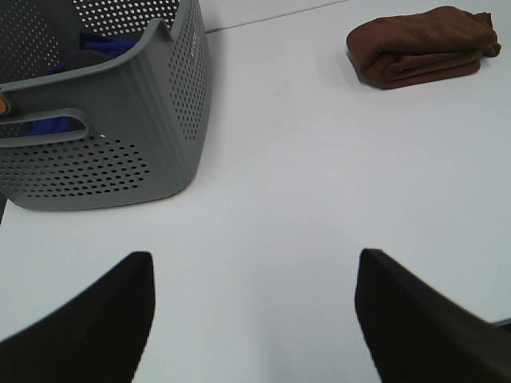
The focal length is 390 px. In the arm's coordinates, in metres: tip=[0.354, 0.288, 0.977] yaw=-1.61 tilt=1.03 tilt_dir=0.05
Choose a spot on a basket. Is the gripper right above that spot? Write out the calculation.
Basket: pixel (120, 136)
Spot straight below the gripper: below the picture
Error right in the picture ≈ -0.145 m
Error up in the picture ≈ 0.211 m
Picture right, in the arm's axes = (cos(yaw), sin(yaw)) = (cos(-1.61), sin(-1.61)) = (-0.039, -0.999)
Picture up, in the arm's axes = (-sin(yaw), cos(yaw)) = (0.999, -0.039)
Move = error right × picture right + error up × picture up = -0.145 × (-0.039, -0.999) + 0.211 × (0.999, -0.039) = (0.216, 0.137) m
Target = tip + move = (0.354, 0.288) + (0.216, 0.137) = (0.570, 0.425) m
Length of the move = √(0.216² + 0.137²) = 0.256 m
Lined up (within 0.02 m)? 0.256 ≥ 0.02, so no
